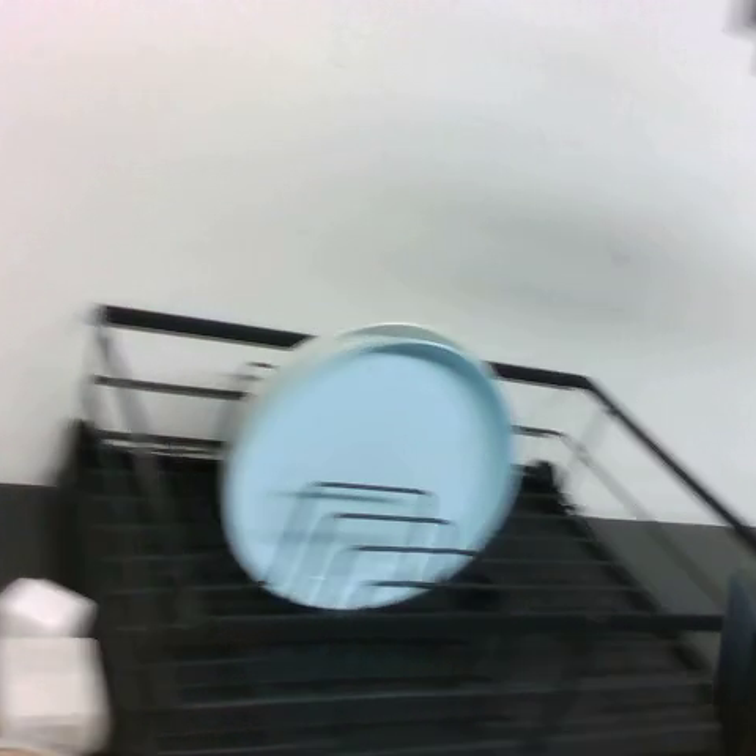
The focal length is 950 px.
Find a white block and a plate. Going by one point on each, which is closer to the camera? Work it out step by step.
White block: pixel (41, 652), depth: about 48.9 cm
Plate: pixel (367, 466), depth: about 62.8 cm
Depths: 48.9 < 62.8
Answer: white block
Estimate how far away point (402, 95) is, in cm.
63.6
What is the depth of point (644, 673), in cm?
68.8
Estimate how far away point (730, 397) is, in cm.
91.6
